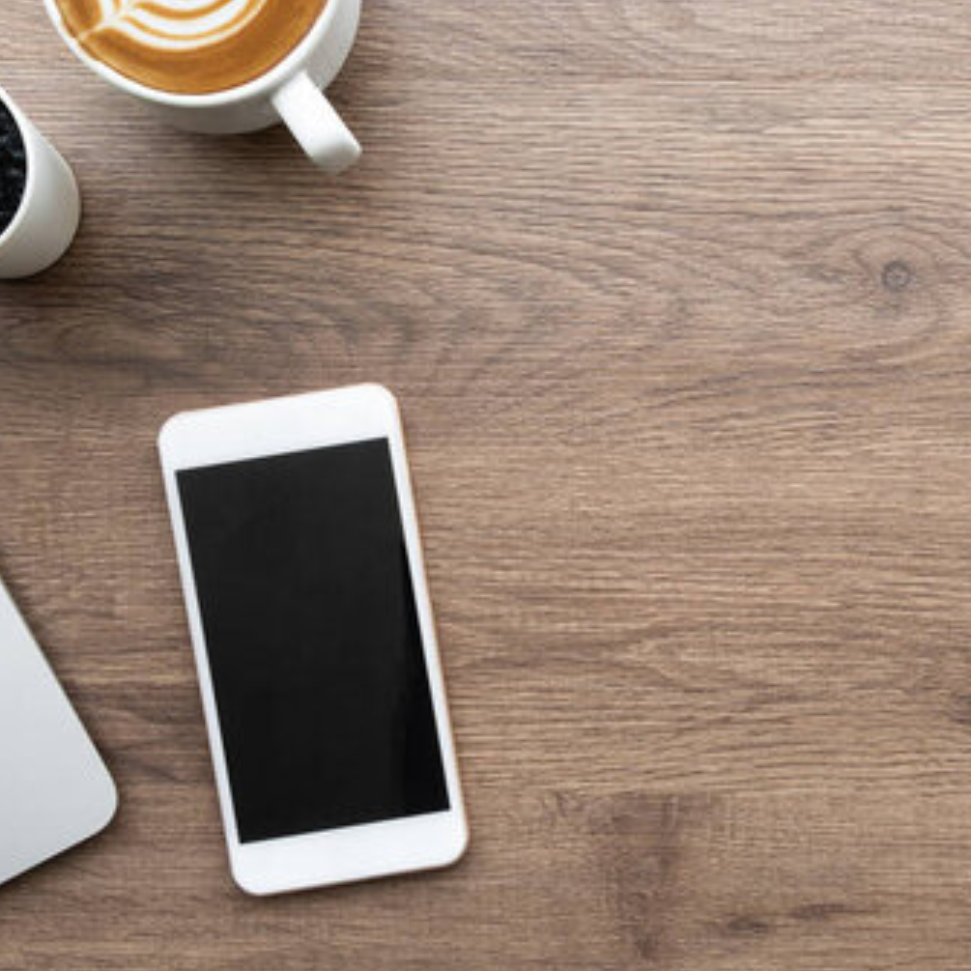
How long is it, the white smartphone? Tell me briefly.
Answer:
About 135 millimetres, I think.
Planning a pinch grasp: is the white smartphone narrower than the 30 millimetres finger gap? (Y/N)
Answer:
N
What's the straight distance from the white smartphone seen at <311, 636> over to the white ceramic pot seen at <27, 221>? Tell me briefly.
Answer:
About 135 millimetres apart.
